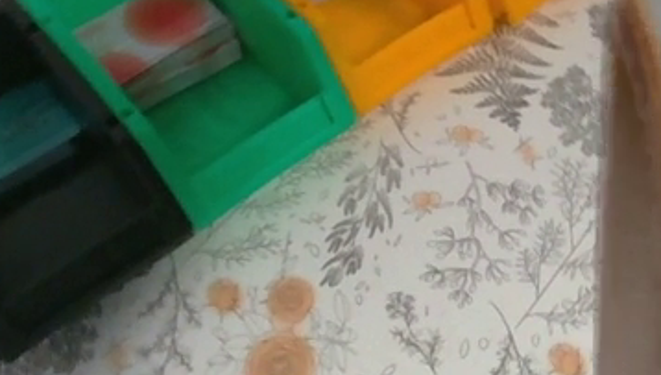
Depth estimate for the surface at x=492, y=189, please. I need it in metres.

0.506 metres.

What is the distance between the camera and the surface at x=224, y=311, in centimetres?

47.7 centimetres.

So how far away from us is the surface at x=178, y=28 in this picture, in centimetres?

54.2 centimetres.

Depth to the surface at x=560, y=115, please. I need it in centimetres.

53.3 centimetres.

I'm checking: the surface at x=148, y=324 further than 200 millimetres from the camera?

Yes.

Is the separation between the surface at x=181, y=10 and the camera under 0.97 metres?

Yes.

